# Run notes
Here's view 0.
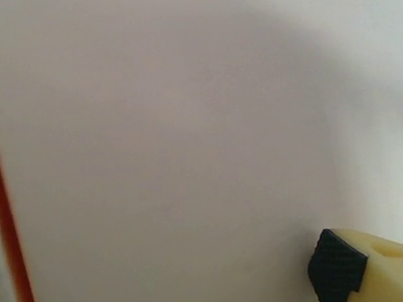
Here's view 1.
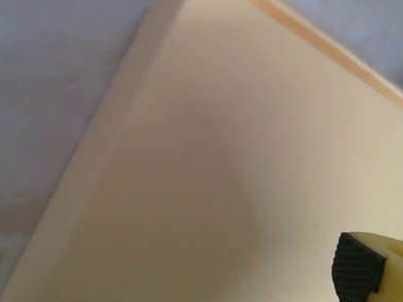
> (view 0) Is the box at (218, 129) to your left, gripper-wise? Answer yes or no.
No.
